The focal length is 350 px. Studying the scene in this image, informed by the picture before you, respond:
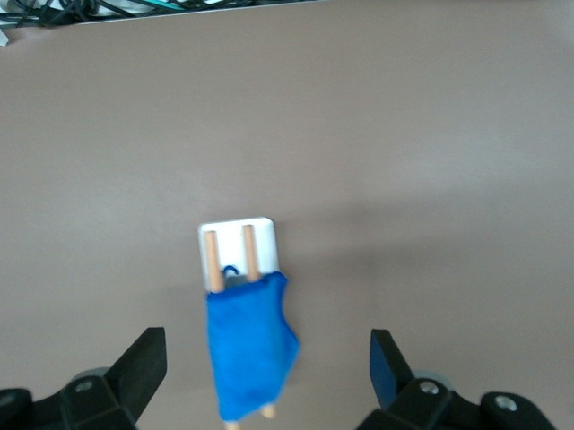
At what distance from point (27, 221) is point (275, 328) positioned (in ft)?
1.28

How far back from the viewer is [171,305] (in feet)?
1.70

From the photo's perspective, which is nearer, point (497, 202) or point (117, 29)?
point (117, 29)

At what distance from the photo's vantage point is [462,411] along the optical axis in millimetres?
101

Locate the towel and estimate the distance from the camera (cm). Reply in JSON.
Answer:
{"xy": [252, 350], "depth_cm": 40.4}

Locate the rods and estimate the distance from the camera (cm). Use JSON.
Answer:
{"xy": [251, 252], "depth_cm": 42.1}

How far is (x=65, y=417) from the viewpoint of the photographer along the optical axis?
9.3 cm

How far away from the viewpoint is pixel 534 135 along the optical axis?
1.775 feet

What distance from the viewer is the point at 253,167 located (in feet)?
1.70

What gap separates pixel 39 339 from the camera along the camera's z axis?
1.661 ft

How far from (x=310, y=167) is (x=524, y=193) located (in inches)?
13.42

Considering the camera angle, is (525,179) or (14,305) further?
(525,179)

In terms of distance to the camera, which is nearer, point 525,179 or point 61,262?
point 61,262

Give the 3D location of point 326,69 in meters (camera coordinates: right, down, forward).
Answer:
(0.054, -0.224, 0.518)

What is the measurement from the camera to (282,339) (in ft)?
1.57

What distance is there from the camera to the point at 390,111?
0.53 m

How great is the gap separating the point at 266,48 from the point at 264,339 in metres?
0.41

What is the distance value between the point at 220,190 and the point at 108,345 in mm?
285

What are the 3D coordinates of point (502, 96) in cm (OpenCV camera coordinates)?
(33.1, -19.1, 53.6)
